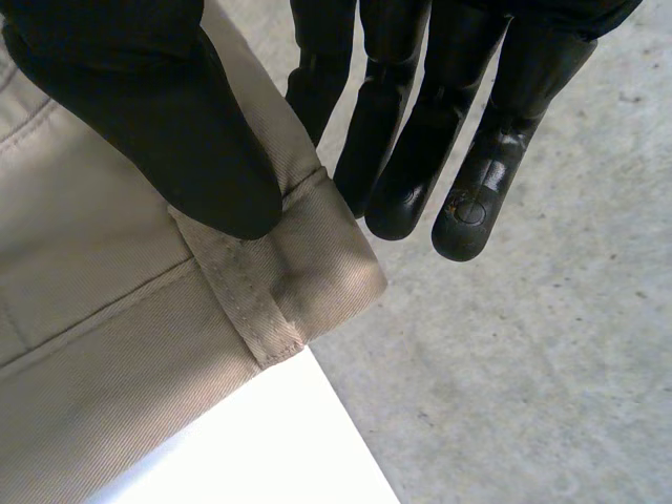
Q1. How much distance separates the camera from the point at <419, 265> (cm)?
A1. I'd estimate 62 cm.

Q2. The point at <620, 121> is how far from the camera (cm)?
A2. About 53 cm from the camera.

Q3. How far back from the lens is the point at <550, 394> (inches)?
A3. 22 in.

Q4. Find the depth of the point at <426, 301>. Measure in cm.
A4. 62 cm or so.

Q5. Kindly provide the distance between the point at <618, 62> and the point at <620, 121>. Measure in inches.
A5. Around 3 in.

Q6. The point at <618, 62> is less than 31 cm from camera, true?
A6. no

